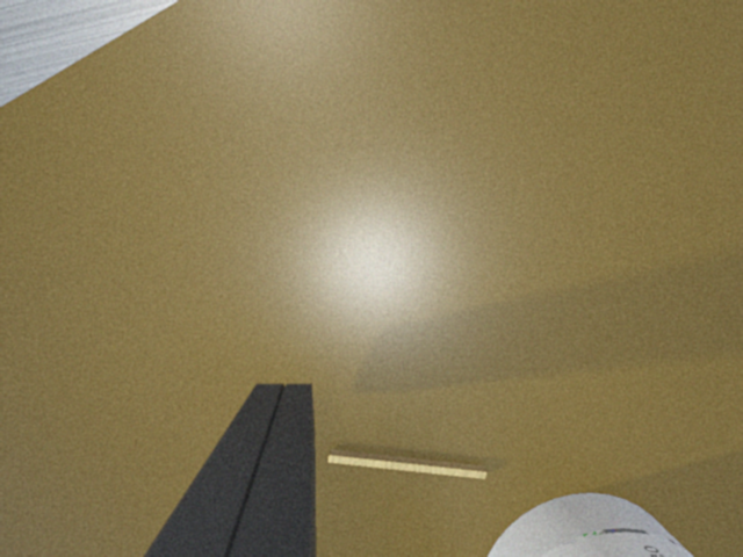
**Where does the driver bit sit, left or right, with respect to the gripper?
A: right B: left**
A

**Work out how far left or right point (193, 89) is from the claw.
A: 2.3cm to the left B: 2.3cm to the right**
A

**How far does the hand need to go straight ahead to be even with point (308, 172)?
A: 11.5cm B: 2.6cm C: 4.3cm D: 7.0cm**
B

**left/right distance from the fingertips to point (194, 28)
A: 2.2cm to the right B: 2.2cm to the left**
B

